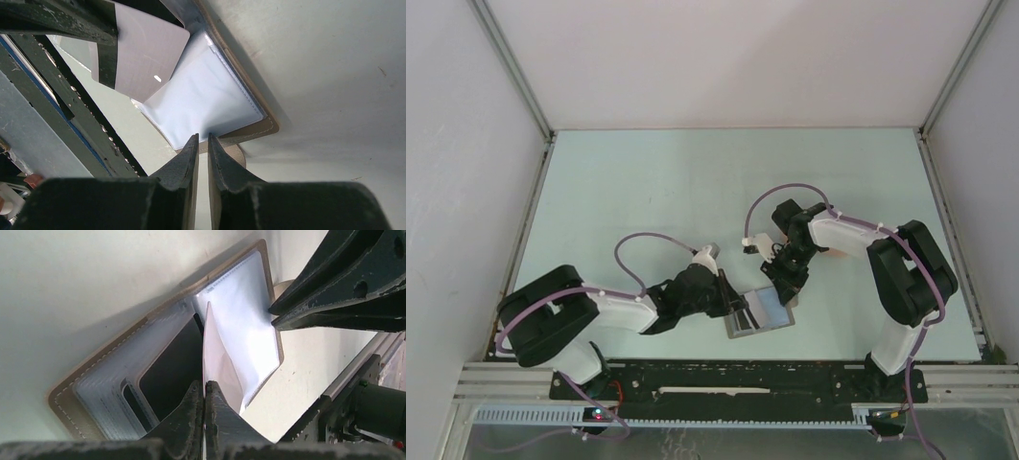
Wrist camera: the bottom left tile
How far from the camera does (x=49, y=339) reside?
0.117 m

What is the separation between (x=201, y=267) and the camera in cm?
17.0

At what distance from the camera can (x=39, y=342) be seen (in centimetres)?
11.5

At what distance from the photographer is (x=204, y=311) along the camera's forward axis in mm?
158

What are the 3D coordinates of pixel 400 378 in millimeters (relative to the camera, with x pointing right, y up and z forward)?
(423, -71, 626)

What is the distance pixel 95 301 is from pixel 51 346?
26 mm

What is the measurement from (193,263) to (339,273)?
0.078 m

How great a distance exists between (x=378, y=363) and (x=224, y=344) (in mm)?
367

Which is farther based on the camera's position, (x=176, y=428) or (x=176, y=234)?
(x=176, y=234)

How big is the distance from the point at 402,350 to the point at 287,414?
0.460m

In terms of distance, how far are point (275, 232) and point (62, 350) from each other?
6.60 inches

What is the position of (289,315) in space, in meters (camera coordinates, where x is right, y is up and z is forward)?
(0.054, 0.018, 0.184)

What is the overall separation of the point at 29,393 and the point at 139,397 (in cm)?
4.2

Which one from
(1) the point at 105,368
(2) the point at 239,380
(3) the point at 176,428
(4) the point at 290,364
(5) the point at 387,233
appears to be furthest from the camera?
(4) the point at 290,364

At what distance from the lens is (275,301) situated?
0.662 feet

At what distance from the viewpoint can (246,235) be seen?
0.195 metres

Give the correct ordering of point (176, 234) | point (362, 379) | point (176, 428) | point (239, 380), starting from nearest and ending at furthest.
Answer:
point (176, 428)
point (176, 234)
point (239, 380)
point (362, 379)

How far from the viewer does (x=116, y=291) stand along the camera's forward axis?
13.5cm

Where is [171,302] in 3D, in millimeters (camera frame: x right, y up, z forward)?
(-17, 22, 158)

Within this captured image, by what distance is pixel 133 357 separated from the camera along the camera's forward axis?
5.09 inches

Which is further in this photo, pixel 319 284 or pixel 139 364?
pixel 319 284

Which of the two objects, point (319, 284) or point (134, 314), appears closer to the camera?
point (134, 314)

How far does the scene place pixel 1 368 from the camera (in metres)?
0.107
